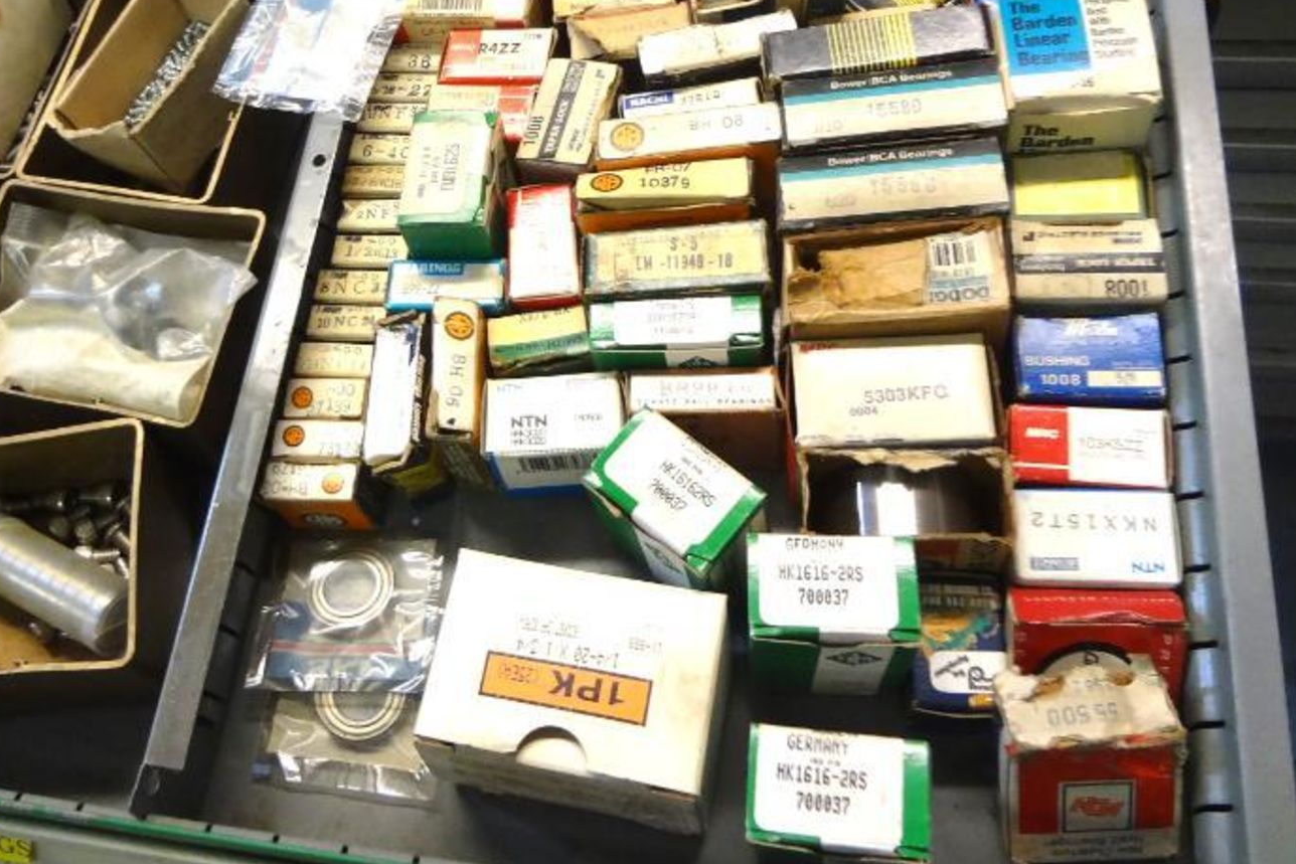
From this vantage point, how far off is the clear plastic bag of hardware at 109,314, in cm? 75.3cm
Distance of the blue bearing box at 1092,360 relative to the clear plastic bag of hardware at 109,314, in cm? 37.6cm
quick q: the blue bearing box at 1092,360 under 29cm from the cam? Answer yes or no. No
